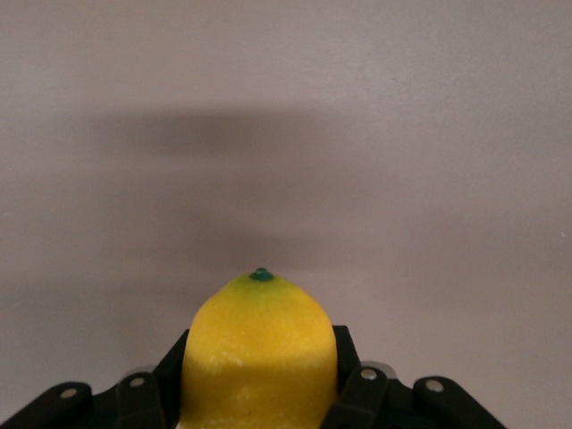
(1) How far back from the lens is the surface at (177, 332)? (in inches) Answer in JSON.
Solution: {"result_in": 12.0}
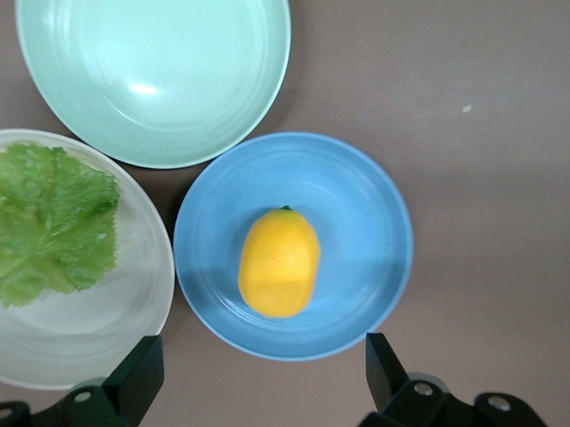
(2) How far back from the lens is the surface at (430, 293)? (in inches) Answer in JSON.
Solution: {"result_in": 12.7}
